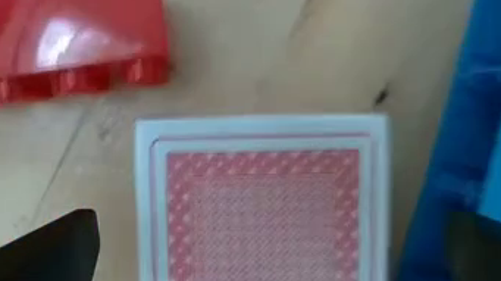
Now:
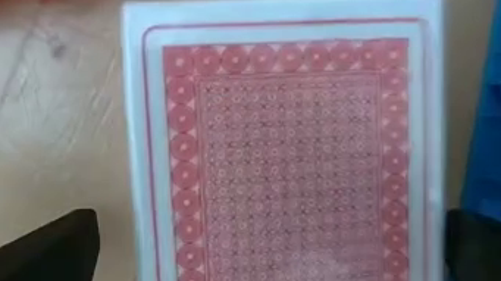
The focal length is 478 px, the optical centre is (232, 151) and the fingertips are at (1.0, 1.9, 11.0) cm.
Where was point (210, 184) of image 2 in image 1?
[198, 258]
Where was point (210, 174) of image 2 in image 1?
[199, 250]
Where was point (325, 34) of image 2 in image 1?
[292, 145]
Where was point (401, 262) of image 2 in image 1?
out of view
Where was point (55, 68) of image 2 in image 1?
[99, 146]
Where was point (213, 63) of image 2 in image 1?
[204, 166]
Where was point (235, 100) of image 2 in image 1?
[220, 194]
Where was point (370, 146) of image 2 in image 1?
[327, 232]
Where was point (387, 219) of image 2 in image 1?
out of view
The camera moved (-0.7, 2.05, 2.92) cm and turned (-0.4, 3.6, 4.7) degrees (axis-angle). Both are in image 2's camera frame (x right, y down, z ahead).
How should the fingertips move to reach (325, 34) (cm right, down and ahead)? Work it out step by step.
In image 1: (292, 145)
Lens distortion: small
With the camera's turn undone = (292, 145) rotated by (0.4, -3.6, -4.7) degrees = (261, 138)
Disparity in y = 138 - 34 = 104 px
Pixels from centre = 138 - 151 = -13 px
Depth = (focal length × move down - pixels from centre × move ahead) / disparity = (478 × 2.05 - (-13) × 2.92) / 104 = (979.9 - (-37.96)) / 104 = 1017.86 / 104 = 9.8 cm
Right of the camera = (x - centre x) × depth / focal length = (325 - 232) × 9.8 / 478 = 1.9 cm
Down from the camera = (y - centre y) × depth / focal length = (34 - 151) × 9.8 / 478 = -2.4 cm
From the fingertips = (right, down, depth) - fingertips = (1.9, -2.4, 9.8) - (1.0, 1.9, 11.0) = (0.9, -4.3, -1.2) cm
Between the fingers? no
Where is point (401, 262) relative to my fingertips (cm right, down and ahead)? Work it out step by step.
In image 1: out of view, so can't triangulate
Depth ≈ 10.6 cm
Right of the camera = (x - centre x) × depth / focal length = (401 - 232) × 10.6 / 478 = 3.7 cm
Down from the camera = (y - centre y) × depth / focal length = (262 - 151) × 10.6 / 478 = 2.5 cm
From the fingertips = (right, down, depth) - fingertips = (3.7, 2.5, 10.6) - (1.0, 1.9, 11.0) = (2.7, 0.6, -0.4) cm
Between the fingers? maybe
